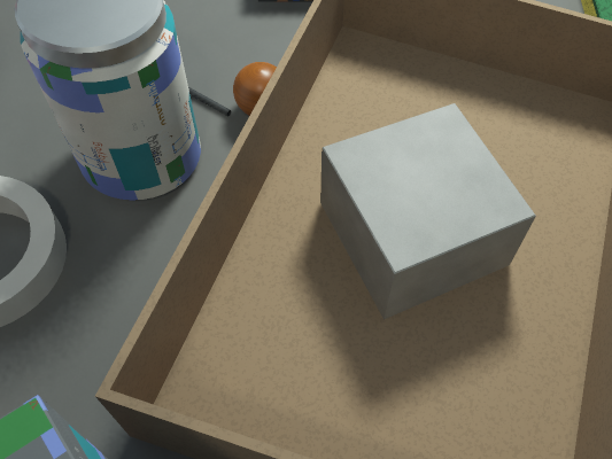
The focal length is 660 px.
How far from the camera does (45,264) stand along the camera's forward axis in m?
0.435

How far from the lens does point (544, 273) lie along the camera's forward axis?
452 millimetres

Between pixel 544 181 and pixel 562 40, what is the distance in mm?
116

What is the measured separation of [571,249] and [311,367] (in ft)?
0.673

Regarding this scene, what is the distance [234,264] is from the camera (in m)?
0.457

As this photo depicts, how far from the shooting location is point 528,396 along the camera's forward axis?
1.332 ft

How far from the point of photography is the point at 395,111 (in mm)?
530

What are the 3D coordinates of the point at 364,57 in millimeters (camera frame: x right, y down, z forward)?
(50, -145, 562)

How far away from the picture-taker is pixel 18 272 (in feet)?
1.415

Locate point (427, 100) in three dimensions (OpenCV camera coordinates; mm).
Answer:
(100, -106, 537)

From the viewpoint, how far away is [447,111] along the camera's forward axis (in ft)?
1.458

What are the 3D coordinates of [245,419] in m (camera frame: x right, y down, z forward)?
(-0.036, 0.113, 0.402)

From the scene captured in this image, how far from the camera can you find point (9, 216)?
1.581 ft

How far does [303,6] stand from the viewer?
1.966 ft
